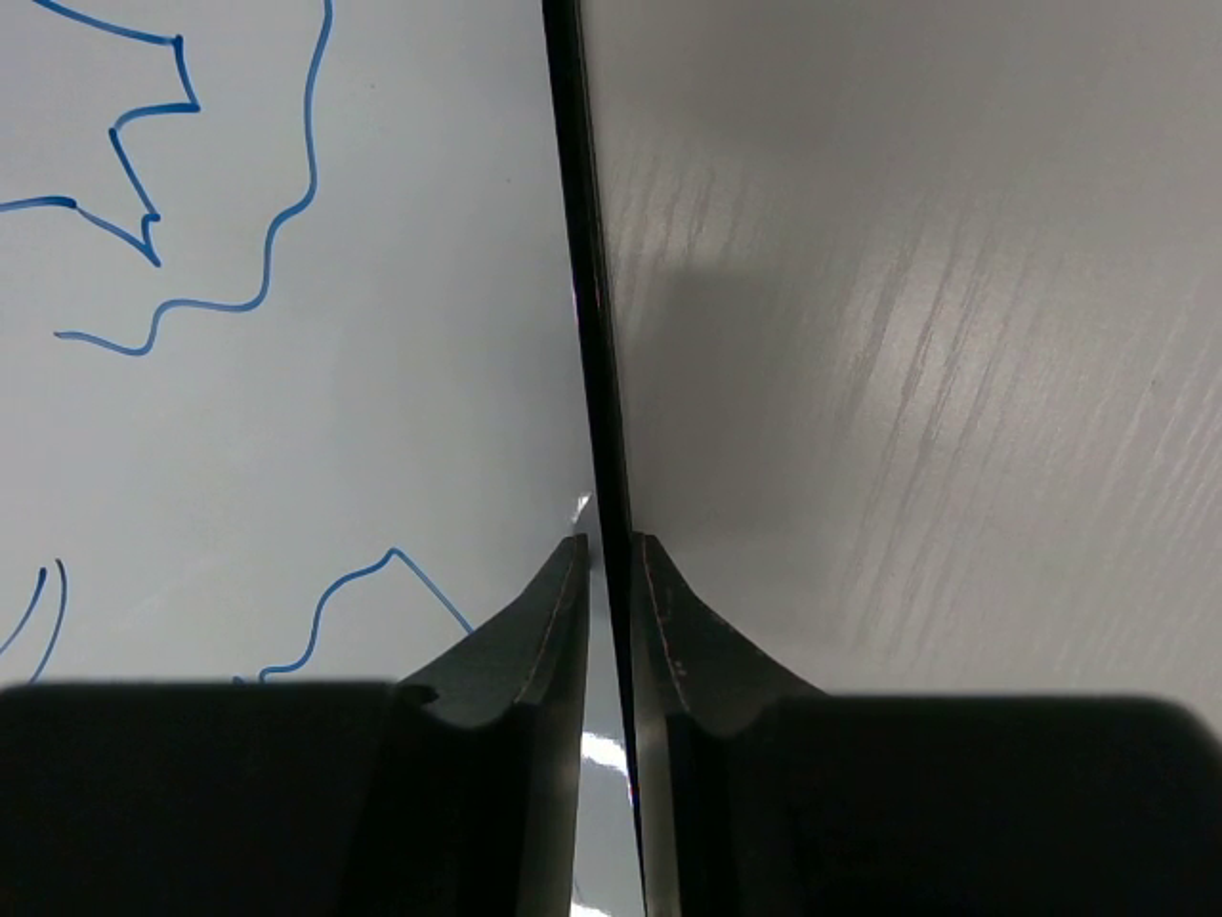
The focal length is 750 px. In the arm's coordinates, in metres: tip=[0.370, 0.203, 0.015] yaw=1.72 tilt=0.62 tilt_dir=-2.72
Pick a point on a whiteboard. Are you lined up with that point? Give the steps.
Whiteboard: pixel (294, 409)
Where the gripper would land, going straight down: (615, 539)
Offset right in the picture ≈ -0.072 m
Offset up in the picture ≈ 0.026 m
Picture right, in the arm's axes = (cos(yaw), sin(yaw)) = (cos(1.72), sin(1.72)) = (-0.149, 0.989)
Picture up, in the arm's axes = (-sin(yaw), cos(yaw)) = (-0.989, -0.149)
Move = offset right × picture right + offset up × picture up = -0.072 × (-0.149, 0.989) + 0.026 × (-0.989, -0.149) = (-0.015, -0.075) m
Target = tip + move = (0.370, 0.203) + (-0.015, -0.075) = (0.355, 0.128) m
Distance to move = √((-0.015)² + (-0.075)²) = 0.076 m
Lined up (within 0.02 m)? 0.076 ≥ 0.02, so no
